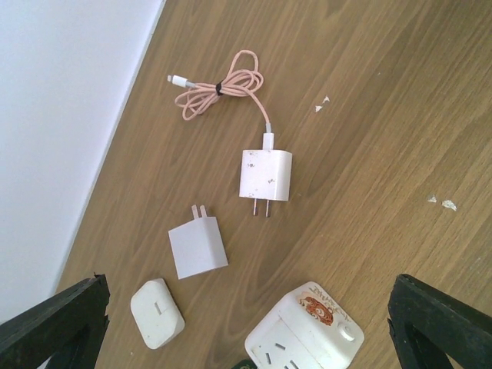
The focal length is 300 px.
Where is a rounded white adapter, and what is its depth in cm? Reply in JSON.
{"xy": [157, 313], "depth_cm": 32.5}
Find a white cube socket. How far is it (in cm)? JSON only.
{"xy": [307, 334], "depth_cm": 19.4}
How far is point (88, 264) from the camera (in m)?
0.43
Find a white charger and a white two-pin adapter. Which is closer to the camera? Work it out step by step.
White charger: at (266, 174), depth ≈ 25.2 cm
White two-pin adapter: at (197, 247), depth ≈ 28.6 cm
Compare the depths: 25.2 < 28.6
Closer to the camera: white charger
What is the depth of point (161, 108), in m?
0.37
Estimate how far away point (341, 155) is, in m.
0.25
